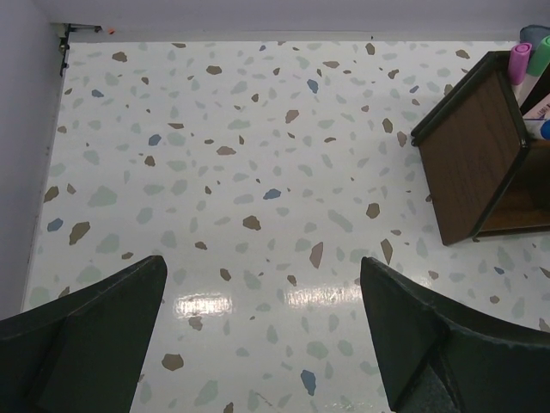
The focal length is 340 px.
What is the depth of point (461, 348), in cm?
6.8
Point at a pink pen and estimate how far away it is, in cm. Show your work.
Position in the image: (520, 61)
Endpoints: (512, 89), (522, 43)
Apparent size = sqrt((522 - 512)^2 + (89 - 43)^2) = 47 px
Physical size ≈ 3.5 cm
Depth = focal length * physical size / apparent size = 340 * 3.5 / 47 = 25.3 cm
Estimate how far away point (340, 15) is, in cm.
45.6
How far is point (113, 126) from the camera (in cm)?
37.5
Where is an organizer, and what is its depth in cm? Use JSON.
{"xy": [472, 155], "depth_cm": 30.0}
